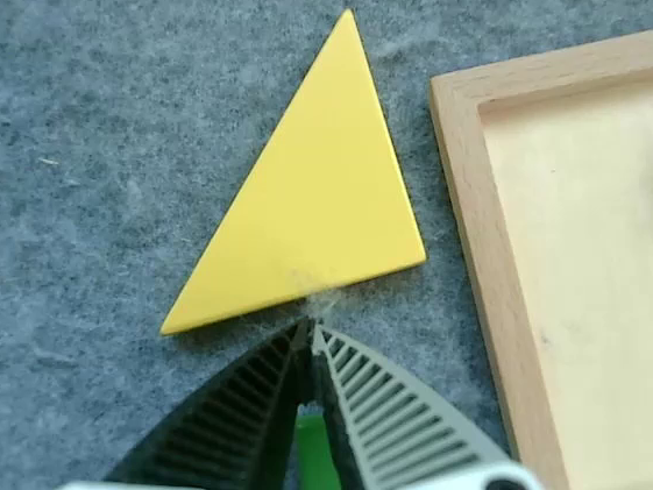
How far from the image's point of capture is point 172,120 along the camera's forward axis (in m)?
0.14

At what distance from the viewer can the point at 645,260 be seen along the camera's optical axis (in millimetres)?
129

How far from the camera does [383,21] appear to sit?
14.3 cm

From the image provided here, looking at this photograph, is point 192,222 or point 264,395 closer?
point 264,395

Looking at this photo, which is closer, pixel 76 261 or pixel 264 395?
pixel 264 395

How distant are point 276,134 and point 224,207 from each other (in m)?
0.02

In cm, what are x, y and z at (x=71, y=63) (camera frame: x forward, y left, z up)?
(14.7, 6.9, 4.9)

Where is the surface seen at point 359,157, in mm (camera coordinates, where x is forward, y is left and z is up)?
(130, -8, 22)

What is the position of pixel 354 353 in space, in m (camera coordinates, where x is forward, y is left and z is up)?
(0.111, -0.006, -0.023)

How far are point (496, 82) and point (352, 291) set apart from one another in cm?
6.3

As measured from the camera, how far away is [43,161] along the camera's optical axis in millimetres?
144

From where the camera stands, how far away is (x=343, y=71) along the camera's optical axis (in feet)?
0.44

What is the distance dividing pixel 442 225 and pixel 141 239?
0.08 metres

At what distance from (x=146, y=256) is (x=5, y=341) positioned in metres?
0.04

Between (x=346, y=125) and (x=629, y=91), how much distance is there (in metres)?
0.07

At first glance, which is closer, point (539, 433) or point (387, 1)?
point (539, 433)

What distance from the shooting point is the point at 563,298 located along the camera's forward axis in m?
0.13

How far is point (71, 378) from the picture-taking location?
137 millimetres

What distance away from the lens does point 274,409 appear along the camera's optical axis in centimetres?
9.7

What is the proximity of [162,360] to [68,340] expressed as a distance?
0.03 metres

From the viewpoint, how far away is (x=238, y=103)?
0.14 m
